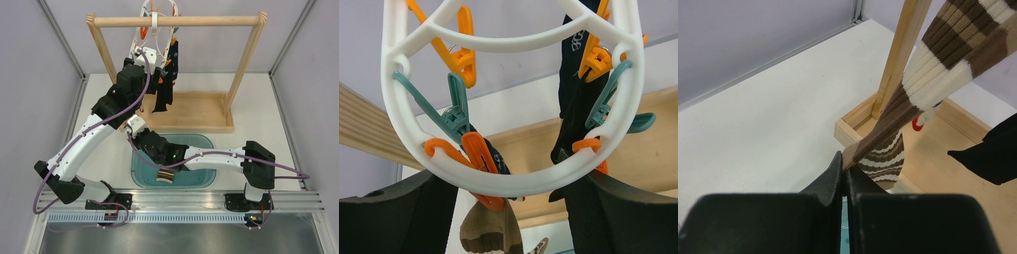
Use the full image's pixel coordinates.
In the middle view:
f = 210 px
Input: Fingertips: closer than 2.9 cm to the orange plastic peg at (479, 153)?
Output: Nope
